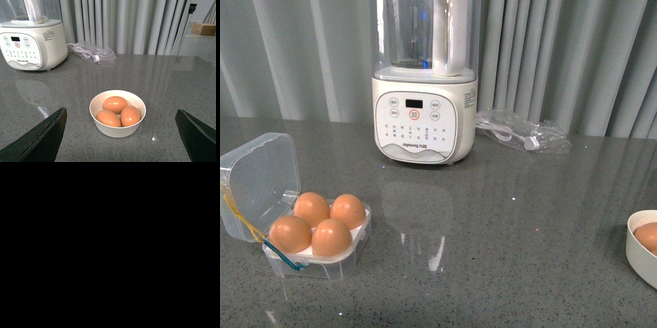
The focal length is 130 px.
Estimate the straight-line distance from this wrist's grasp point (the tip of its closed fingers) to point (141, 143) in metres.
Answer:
0.201

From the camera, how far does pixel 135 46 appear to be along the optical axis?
734 mm

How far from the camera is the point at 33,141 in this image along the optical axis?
0.064 meters

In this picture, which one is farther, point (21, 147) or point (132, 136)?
point (132, 136)

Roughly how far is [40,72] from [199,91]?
1.886ft

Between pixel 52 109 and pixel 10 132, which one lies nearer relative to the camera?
pixel 10 132

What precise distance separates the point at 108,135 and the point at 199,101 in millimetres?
292

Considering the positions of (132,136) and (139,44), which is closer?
(132,136)

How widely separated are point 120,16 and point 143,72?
31.3cm

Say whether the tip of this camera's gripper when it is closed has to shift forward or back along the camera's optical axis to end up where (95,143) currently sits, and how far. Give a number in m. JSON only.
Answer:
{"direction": "forward", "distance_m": 0.165}

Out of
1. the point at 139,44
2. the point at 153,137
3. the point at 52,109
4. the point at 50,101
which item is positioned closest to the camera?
the point at 153,137

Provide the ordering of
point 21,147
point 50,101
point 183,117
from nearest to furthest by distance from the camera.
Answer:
1. point 21,147
2. point 183,117
3. point 50,101

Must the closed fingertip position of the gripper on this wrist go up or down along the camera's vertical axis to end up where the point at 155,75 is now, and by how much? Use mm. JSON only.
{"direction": "up", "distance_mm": 49}

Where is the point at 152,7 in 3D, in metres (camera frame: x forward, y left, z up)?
(0.630, -0.210, 0.357)

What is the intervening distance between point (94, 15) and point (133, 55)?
278mm

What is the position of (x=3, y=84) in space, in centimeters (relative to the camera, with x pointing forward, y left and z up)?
(44.9, 35.4, -0.6)

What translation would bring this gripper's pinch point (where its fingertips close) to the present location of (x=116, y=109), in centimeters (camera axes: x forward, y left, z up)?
(20.2, -0.9, -3.8)

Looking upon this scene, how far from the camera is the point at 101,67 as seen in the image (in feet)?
1.905

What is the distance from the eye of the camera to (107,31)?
2.242ft

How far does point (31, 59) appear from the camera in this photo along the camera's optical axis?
1.559 ft

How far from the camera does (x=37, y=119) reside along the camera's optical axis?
0.316 metres

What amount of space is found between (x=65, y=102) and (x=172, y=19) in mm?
624

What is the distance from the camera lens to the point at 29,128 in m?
0.291

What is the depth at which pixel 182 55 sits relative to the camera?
730 mm

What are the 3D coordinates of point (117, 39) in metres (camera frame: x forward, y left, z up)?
(0.724, -0.052, 0.234)

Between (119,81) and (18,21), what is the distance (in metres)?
0.418

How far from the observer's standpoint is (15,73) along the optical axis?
0.520 meters
